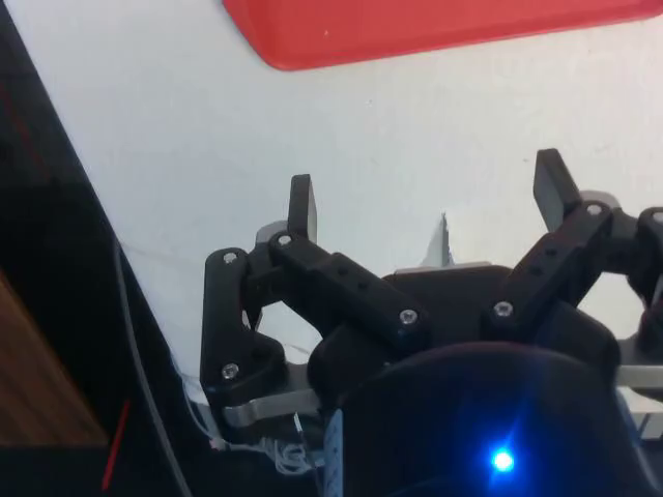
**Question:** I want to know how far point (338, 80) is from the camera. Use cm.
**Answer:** 58.3 centimeters

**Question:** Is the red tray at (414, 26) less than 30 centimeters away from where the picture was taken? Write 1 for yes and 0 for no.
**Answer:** 0

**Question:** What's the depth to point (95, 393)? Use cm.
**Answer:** 187.8 centimeters

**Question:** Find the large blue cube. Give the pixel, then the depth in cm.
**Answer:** large blue cube not visible

